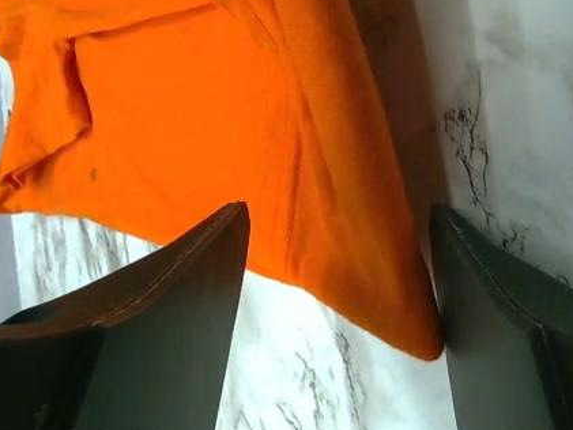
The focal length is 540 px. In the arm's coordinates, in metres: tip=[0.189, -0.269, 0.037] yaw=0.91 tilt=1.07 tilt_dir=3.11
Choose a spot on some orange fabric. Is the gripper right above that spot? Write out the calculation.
Orange fabric: pixel (173, 27)
Going straight down, the gripper lands at: (398, 205)
Gap right in the image ≈ -0.129 m
Gap up in the image ≈ 0.066 m
Image right, in the arm's axes = (cos(yaw), sin(yaw)) = (cos(0.91), sin(0.91)) = (0.614, 0.790)
Image up, in the arm's axes = (-sin(yaw), cos(yaw)) = (-0.790, 0.614)
Move = gap right × image right + gap up × image up = -0.129 × (0.614, 0.790) + 0.066 × (-0.790, 0.614) = (-0.131, -0.061) m
Target = tip + move = (0.189, -0.269) + (-0.131, -0.061) = (0.058, -0.330) m
Length of the move = √((-0.131)² + (-0.061)²) = 0.145 m
Lined up (within 0.02 m)? 0.145 ≥ 0.02, so no
